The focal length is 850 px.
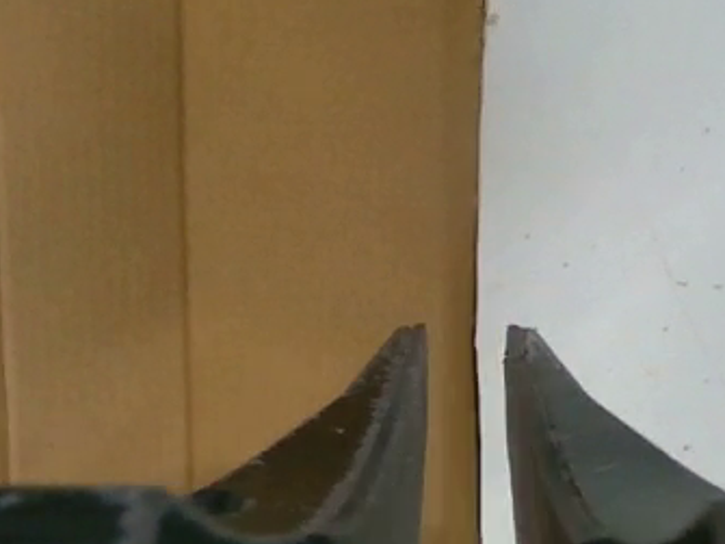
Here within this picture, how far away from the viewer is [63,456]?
251mm

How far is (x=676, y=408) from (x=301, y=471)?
0.287 metres

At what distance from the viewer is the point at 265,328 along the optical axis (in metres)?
0.266

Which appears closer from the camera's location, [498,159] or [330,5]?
[330,5]

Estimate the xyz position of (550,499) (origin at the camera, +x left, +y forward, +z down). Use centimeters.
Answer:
(-1.7, 7.6, 2.1)

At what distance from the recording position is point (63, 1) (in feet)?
0.769

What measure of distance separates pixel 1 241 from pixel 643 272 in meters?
0.223

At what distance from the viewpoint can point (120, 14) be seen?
240 millimetres

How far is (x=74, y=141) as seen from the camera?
0.783 feet

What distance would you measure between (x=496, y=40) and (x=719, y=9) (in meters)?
0.104

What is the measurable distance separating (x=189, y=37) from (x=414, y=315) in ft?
0.358

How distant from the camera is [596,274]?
31.4 cm

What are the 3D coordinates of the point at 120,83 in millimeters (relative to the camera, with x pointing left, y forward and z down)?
(67, 241, -53)

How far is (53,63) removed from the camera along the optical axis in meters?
0.235

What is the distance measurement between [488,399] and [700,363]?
0.101m

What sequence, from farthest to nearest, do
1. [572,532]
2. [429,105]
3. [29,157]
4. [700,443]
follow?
[700,443]
[429,105]
[29,157]
[572,532]

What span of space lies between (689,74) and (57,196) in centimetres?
23.2

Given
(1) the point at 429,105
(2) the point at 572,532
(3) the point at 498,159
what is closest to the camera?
(2) the point at 572,532

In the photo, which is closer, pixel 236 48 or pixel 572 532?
pixel 572 532

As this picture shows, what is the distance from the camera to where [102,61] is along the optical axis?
0.239 meters

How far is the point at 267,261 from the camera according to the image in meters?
0.263

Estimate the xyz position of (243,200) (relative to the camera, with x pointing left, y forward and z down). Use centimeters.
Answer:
(3.5, 25.9, -2.2)
